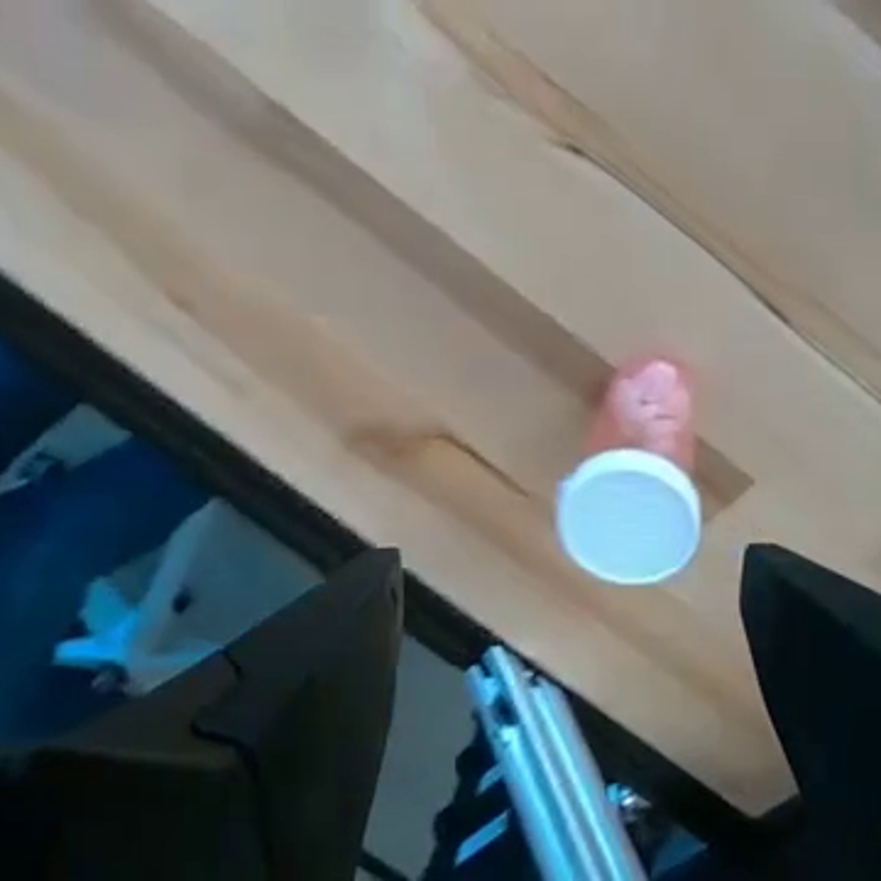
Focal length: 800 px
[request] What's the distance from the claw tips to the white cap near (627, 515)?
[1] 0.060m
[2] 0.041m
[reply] 2
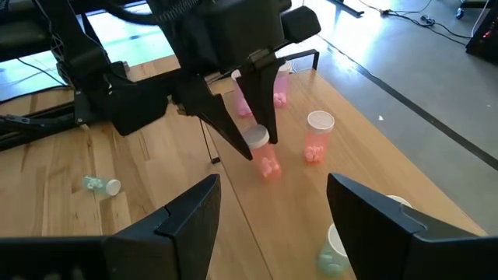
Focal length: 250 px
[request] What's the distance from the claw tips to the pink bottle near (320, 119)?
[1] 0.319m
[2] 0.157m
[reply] 2
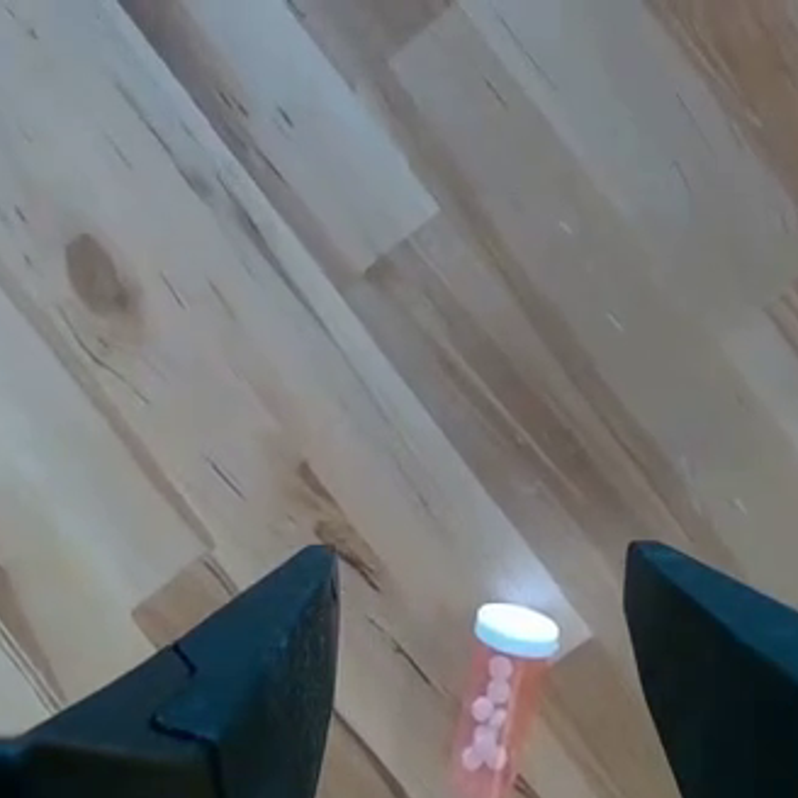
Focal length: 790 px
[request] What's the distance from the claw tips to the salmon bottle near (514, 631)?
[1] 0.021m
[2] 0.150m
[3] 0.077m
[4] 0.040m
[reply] 2
